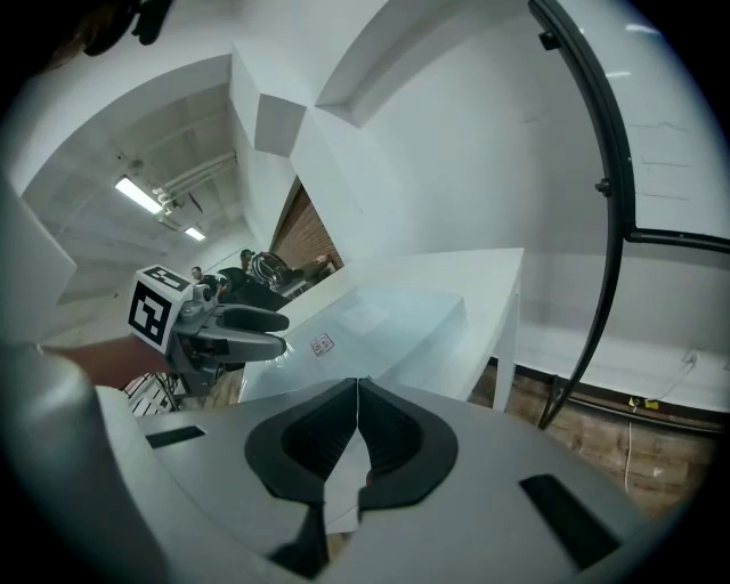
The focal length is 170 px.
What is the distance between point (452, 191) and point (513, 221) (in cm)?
23.3

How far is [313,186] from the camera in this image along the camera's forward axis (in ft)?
2.643

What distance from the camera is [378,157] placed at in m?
0.637

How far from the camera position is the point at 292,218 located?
1832mm

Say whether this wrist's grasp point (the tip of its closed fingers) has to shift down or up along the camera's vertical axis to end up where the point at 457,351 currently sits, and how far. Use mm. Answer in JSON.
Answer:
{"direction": "down", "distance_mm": 24}

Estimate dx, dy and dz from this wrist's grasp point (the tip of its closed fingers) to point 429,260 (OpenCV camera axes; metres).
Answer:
(0.208, -0.151, 0.392)

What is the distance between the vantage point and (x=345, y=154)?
58.0 centimetres

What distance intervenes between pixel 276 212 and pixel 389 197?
155.4 cm

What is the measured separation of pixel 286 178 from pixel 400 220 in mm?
975

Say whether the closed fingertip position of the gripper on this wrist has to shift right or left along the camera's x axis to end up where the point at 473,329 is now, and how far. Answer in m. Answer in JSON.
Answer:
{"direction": "right", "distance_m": 0.166}

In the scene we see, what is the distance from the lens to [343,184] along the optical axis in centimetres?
63.1

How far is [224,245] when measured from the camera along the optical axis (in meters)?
3.926

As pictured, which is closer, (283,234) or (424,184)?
(424,184)

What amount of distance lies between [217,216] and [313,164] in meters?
4.597

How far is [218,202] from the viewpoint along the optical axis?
2.942m

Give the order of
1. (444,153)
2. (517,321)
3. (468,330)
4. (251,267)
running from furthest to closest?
(251,267) → (444,153) → (517,321) → (468,330)

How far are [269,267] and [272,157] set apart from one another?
38.58 inches

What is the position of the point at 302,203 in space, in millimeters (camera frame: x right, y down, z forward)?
(-557, -827, 1441)

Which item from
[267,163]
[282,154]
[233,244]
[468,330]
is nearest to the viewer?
[468,330]

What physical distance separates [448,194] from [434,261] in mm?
292

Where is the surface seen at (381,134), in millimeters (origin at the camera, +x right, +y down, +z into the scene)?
(75, -644, 549)

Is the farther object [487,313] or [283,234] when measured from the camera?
[283,234]

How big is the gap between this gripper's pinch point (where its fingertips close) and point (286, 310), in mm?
685

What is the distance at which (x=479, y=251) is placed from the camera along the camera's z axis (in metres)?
0.396

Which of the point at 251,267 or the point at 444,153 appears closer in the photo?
the point at 444,153

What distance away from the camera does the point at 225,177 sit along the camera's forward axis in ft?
7.740

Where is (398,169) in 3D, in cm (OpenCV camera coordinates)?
(14.5, -50.7, 61.0)
